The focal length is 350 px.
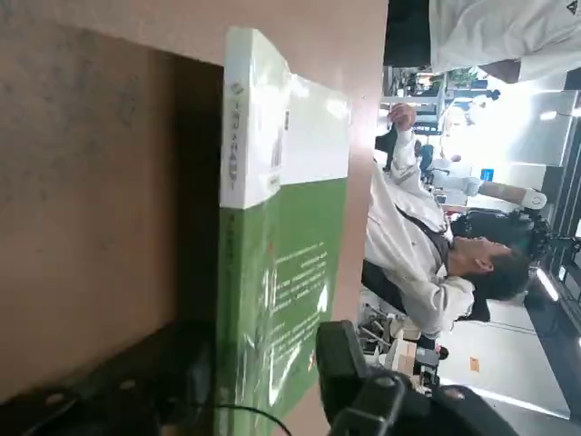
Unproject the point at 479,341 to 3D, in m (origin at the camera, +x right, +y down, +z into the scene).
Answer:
(3.578, 2.308, 6.687)

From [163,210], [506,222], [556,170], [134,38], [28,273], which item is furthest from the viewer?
[556,170]

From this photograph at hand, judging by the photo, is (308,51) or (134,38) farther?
(308,51)

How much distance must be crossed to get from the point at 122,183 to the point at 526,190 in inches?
85.52

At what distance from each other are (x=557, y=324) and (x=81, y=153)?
791.9cm

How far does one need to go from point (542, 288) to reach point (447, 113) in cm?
390.3

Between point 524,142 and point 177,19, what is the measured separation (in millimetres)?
7185

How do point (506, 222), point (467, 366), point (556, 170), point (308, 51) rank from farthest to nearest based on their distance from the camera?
point (467, 366) → point (556, 170) → point (506, 222) → point (308, 51)

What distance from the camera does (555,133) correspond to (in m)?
5.78

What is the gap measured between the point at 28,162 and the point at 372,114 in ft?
1.56

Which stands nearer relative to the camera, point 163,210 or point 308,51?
point 163,210

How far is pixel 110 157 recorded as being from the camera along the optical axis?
0.390 ft

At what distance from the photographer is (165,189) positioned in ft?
0.48

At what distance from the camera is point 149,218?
13.9cm

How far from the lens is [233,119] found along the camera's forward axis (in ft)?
0.40

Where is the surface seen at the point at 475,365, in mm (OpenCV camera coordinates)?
(3270, 2586, 6259)

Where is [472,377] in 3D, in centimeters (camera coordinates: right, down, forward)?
(312.3, 271.4, 606.7)

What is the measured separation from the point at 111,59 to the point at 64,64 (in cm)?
1.7

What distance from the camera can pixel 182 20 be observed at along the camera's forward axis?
0.14 meters

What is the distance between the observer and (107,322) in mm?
126

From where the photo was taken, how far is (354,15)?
0.36 m

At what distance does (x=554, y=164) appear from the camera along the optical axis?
19.322 feet

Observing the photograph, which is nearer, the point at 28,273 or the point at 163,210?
the point at 28,273
